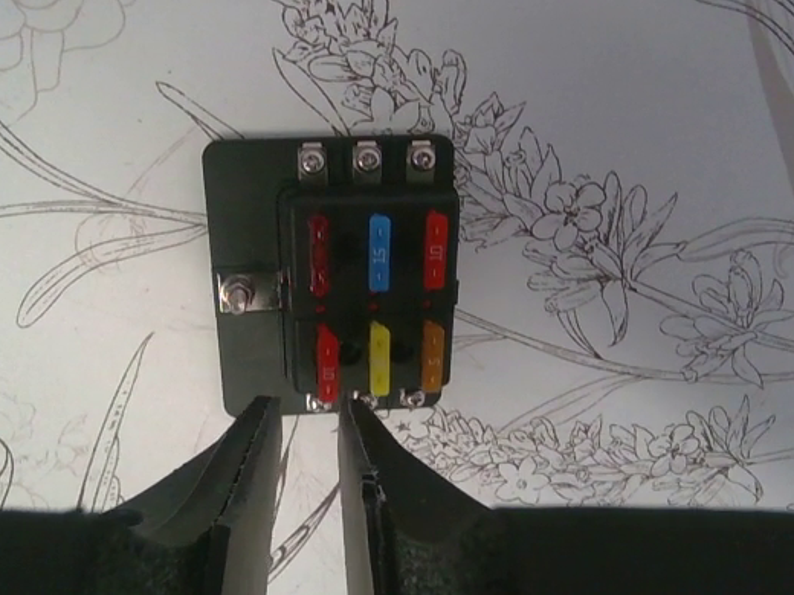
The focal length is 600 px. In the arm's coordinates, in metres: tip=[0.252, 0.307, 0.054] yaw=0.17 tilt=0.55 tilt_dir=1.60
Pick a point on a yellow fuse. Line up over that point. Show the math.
Yellow fuse: pixel (379, 362)
Spot straight below the gripper: (291, 375)
Error right in the image ≈ 0.024 m
Error up in the image ≈ 0.005 m
Image right, in the arm's axes = (cos(yaw), sin(yaw)) = (cos(0.17), sin(0.17)) = (0.986, 0.169)
Image up, in the arm's axes = (-sin(yaw), cos(yaw)) = (-0.169, 0.986)
Move = error right * image right + error up * image up = 0.024 * (0.986, 0.169) + 0.005 * (-0.169, 0.986) = (0.023, 0.009) m
Target = tip + move = (0.252, 0.307) + (0.023, 0.009) = (0.275, 0.316) m
Distance to move = sqrt(0.023^2 + 0.009^2) = 0.025 m
Lined up before the move (within 0.02 m)? 0.025 >= 0.02, so no
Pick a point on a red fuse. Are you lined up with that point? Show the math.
Red fuse: pixel (437, 225)
Spot straight below the gripper: (291, 375)
Error right in the image ≈ 0.039 m
Error up in the image ≈ 0.043 m
Image right, in the arm's axes = (cos(yaw), sin(yaw)) = (cos(0.17), sin(0.17)) = (0.986, 0.169)
Image up, in the arm's axes = (-sin(yaw), cos(yaw)) = (-0.169, 0.986)
Move = error right * image right + error up * image up = 0.039 * (0.986, 0.169) + 0.043 * (-0.169, 0.986) = (0.031, 0.049) m
Target = tip + move = (0.252, 0.307) + (0.031, 0.049) = (0.283, 0.356) m
Distance to move = sqrt(0.031^2 + 0.049^2) = 0.058 m
Lined up (within 0.02 m)? 0.058 >= 0.02, so no
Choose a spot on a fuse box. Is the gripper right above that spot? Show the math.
Fuse box: pixel (335, 229)
Spot straight below the gripper: (291, 375)
Error right in the image ≈ 0.012 m
Error up in the image ≈ 0.042 m
Image right, in the arm's axes = (cos(yaw), sin(yaw)) = (cos(0.17), sin(0.17)) = (0.986, 0.169)
Image up, in the arm's axes = (-sin(yaw), cos(yaw)) = (-0.169, 0.986)
Move = error right * image right + error up * image up = 0.012 * (0.986, 0.169) + 0.042 * (-0.169, 0.986) = (0.005, 0.043) m
Target = tip + move = (0.252, 0.307) + (0.005, 0.043) = (0.257, 0.350) m
Distance to move = sqrt(0.005^2 + 0.043^2) = 0.043 m
Lined up (within 0.02 m)? 0.043 >= 0.02, so no
